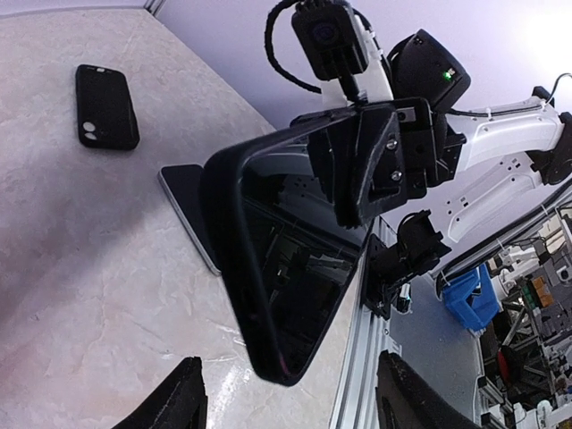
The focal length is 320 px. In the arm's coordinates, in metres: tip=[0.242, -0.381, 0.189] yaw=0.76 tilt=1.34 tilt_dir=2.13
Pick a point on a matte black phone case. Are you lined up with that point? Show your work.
Matte black phone case: at (105, 105)
Where the gripper would land, going straight down: (291, 371)
Error right in the image: about -0.155 m
Error up in the image: about 0.306 m
Image right, in the arm's axes = (cos(yaw), sin(yaw)) = (cos(0.76), sin(0.76)) = (0.725, 0.689)
Image up, in the arm's axes = (-sin(yaw), cos(yaw)) = (-0.689, 0.725)
Move = error right * image right + error up * image up = -0.155 * (0.725, 0.689) + 0.306 * (-0.689, 0.725) = (-0.323, 0.115) m
Target = tip + move = (0.242, -0.381) + (-0.323, 0.115) = (-0.081, -0.266) m
Length of the move = sqrt((-0.323)^2 + 0.115^2) = 0.343 m
Lined up (within 0.02 m)? 0.343 >= 0.02, so no
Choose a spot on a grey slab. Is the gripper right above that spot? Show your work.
Grey slab: at (183, 204)
Where the gripper would land, going straight down: (291, 371)
Error right in the image: about -0.009 m
Error up in the image: about 0.225 m
Image right, in the arm's axes = (cos(yaw), sin(yaw)) = (cos(0.76), sin(0.76)) = (0.725, 0.689)
Image up, in the arm's axes = (-sin(yaw), cos(yaw)) = (-0.689, 0.725)
Move = error right * image right + error up * image up = -0.009 * (0.725, 0.689) + 0.225 * (-0.689, 0.725) = (-0.162, 0.157) m
Target = tip + move = (0.242, -0.381) + (-0.162, 0.157) = (0.080, -0.224) m
Length of the move = sqrt((-0.162)^2 + 0.157^2) = 0.226 m
Lined up (within 0.02 m)? 0.226 >= 0.02, so no
